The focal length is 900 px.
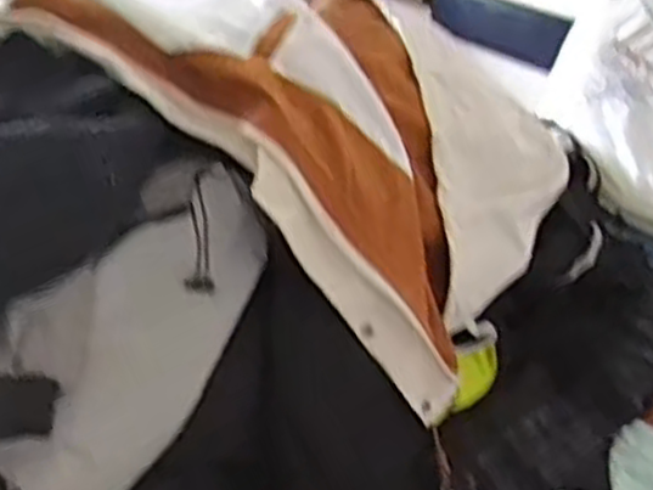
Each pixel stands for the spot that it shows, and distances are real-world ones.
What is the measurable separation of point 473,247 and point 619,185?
69.9 cm

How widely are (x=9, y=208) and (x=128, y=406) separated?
0.17m

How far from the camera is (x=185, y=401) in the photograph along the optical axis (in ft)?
2.26

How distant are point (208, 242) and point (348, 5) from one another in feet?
1.22

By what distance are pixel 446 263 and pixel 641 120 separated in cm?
79.0

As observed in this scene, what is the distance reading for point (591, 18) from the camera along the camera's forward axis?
1.64 m

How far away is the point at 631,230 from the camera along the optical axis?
142.2 cm

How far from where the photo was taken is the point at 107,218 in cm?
71.2

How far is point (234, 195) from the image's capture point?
2.535 ft

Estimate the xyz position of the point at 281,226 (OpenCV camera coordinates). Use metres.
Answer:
(-0.036, -0.015, 0.729)

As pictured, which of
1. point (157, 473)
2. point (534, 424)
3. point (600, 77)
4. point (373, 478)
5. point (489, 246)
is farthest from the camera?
point (600, 77)

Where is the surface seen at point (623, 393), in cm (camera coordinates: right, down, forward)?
(37.4, 18.7, 114.5)

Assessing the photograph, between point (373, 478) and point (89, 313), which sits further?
point (373, 478)

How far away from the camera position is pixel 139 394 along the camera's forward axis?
66.6 centimetres

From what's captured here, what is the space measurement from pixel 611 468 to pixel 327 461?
0.43 metres

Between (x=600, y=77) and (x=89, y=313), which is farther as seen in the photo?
(x=600, y=77)

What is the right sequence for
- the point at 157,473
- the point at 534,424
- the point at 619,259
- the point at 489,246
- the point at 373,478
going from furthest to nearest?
1. the point at 619,259
2. the point at 534,424
3. the point at 489,246
4. the point at 373,478
5. the point at 157,473

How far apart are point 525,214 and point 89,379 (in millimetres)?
454

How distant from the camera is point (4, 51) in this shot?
2.515 feet

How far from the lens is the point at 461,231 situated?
2.750ft

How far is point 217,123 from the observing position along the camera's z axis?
2.491 feet

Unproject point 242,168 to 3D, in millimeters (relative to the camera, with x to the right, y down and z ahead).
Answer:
(-70, -64, 757)

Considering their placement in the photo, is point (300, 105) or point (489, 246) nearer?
point (300, 105)
